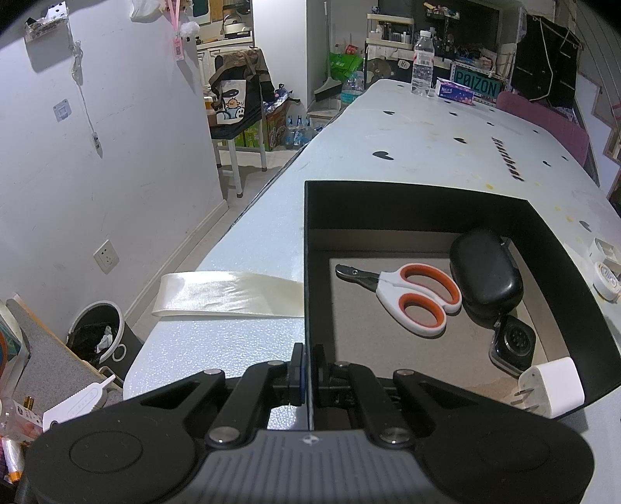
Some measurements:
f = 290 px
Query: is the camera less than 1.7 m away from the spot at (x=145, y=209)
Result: yep
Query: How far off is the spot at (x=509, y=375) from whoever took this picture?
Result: approximately 0.161 m
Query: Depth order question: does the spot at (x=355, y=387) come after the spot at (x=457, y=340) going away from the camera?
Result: nope
